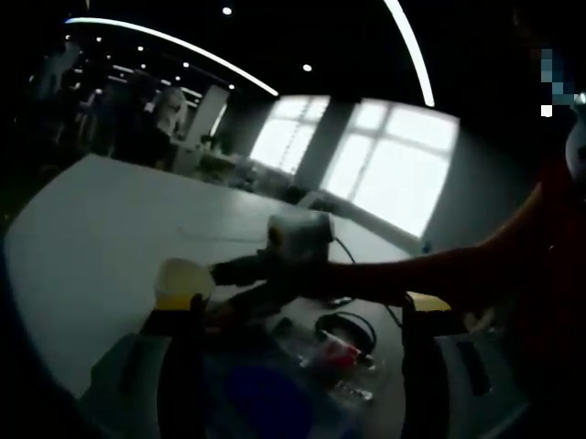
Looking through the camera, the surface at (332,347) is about 20.9 centimetres away.
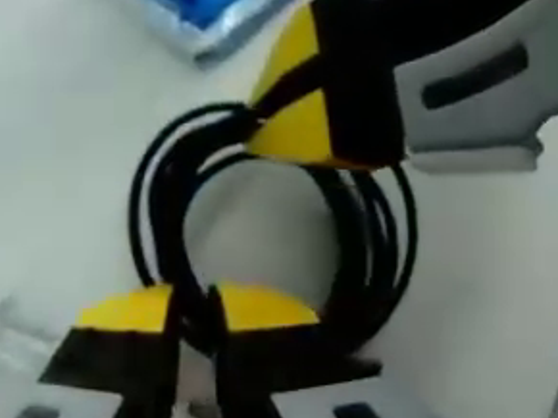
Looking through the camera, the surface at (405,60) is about 9.5 centimetres away.
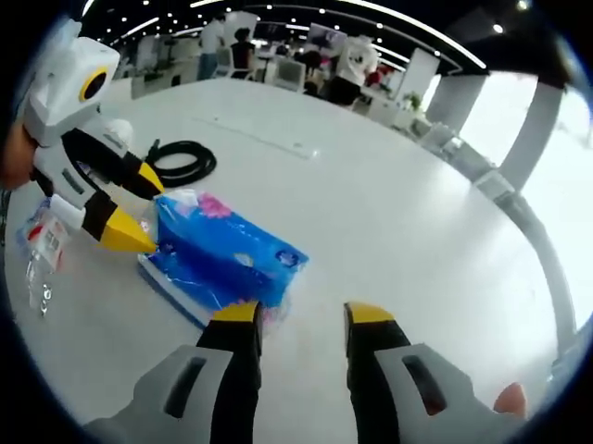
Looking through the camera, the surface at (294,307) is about 15.1 centimetres away.
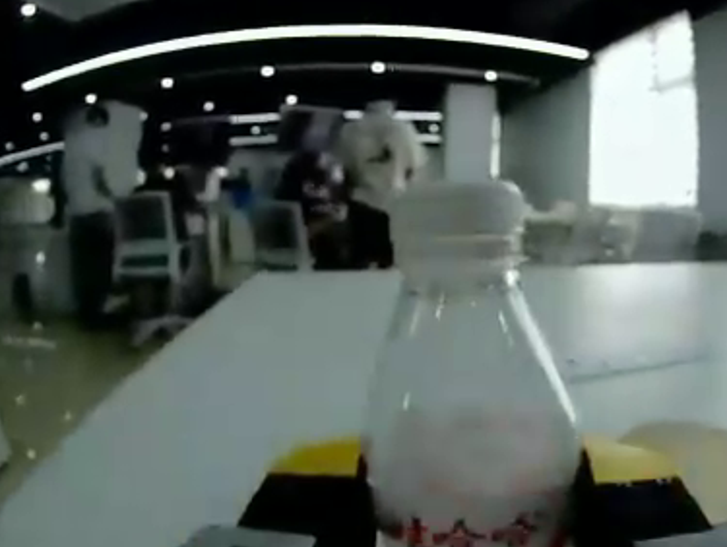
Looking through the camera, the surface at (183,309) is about 290.0 centimetres away.
